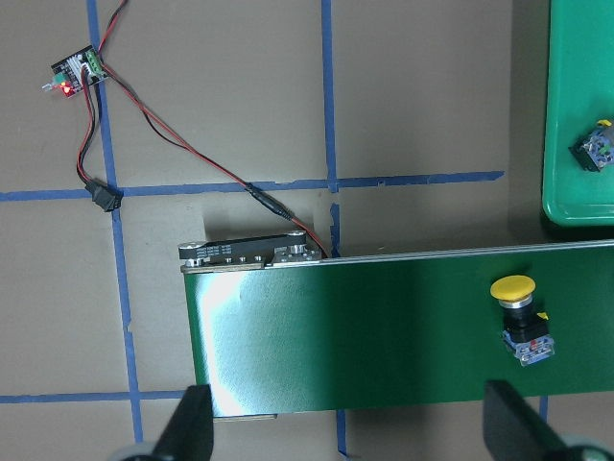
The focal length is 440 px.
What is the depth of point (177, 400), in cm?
52.2
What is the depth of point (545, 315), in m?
0.427
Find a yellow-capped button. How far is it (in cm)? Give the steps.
Position in the image: (510, 288)
Opposite edges: (490, 289), (534, 289)
Size in pixels = 534 - 490 = 44 px
Actual size ≈ 3.9 cm
Depth = focal length * actual size / size in pixels = 440 * 3.9 / 44 = 39.0 cm
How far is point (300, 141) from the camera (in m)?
0.475
